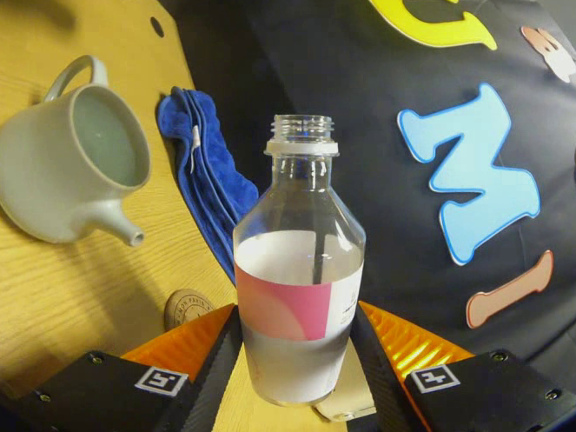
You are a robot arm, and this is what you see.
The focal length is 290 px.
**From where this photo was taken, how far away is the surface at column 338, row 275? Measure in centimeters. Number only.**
10.6

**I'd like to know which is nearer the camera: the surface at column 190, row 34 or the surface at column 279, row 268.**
surface at column 279, row 268

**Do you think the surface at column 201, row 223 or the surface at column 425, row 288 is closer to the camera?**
surface at column 201, row 223

